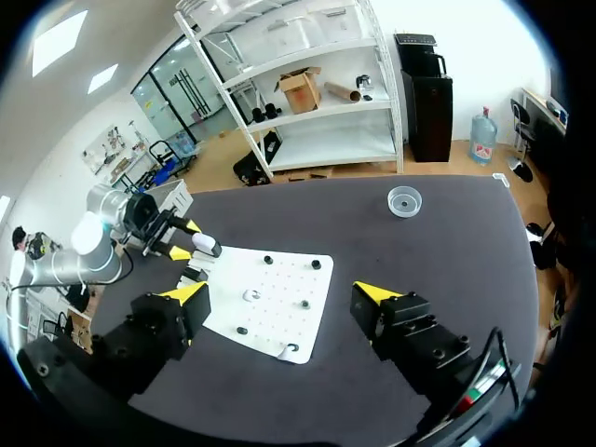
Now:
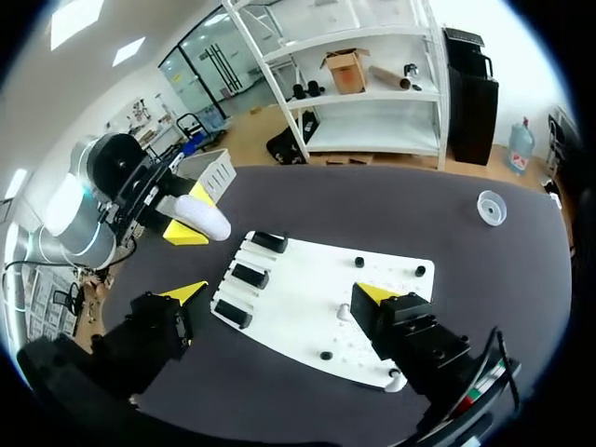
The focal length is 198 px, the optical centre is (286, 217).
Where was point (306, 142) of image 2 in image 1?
[269, 162]
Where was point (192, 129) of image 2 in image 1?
[164, 156]
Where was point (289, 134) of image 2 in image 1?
[252, 156]
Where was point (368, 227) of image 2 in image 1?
[282, 233]
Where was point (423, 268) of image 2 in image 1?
[319, 261]
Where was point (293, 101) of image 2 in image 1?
[253, 124]
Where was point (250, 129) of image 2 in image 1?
[219, 153]
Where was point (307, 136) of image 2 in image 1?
[270, 156]
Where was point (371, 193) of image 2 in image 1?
[288, 205]
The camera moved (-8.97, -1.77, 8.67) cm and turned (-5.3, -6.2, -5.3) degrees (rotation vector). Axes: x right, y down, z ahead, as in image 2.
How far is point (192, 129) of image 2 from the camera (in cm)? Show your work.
In image 1: (164, 156)
Lens distortion: too large to triangulate
Depth by eye ~ 289.9 cm
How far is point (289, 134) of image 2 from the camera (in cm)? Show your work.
In image 1: (252, 156)
Lens distortion: small
Without the rotation = (252, 156) rotated by (5.3, 6.2, 5.3) degrees = (280, 134)
Parallax in x = 280 - 289 = -9 px, too small to triangulate
Depth by eye ~ 179.7 cm
